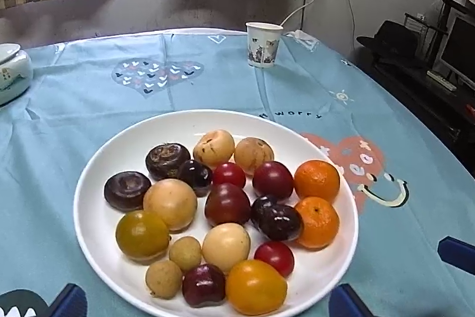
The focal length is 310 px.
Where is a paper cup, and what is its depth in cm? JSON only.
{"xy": [263, 34], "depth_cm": 50.1}
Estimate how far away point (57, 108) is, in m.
0.407
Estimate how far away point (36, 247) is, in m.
0.245
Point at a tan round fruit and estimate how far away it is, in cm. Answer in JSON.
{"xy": [169, 198], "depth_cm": 24.9}
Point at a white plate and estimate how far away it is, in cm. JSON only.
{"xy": [318, 270], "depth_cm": 23.5}
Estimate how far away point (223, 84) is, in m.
0.478
